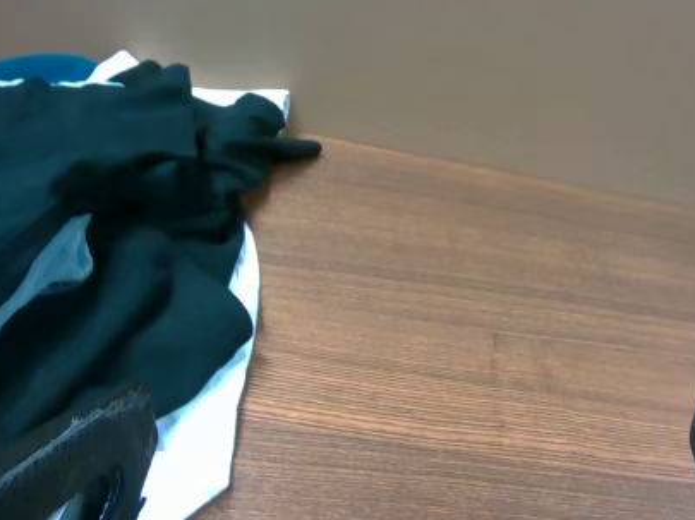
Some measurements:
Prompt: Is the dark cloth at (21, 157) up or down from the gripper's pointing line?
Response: down

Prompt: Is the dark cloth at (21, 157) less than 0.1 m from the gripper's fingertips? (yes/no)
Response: no

